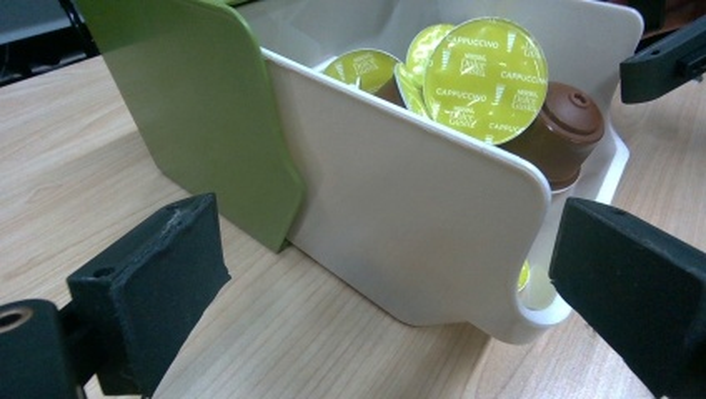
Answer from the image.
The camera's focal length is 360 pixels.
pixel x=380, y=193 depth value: 12.5cm
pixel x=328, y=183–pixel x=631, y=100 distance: 14.3cm
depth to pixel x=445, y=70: 16.0cm
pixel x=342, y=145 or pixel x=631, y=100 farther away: Pixel x=631, y=100
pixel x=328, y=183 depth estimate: 14.2cm
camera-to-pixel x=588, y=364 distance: 16.1cm
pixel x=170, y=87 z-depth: 16.8cm
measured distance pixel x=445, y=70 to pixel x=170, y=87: 12.6cm
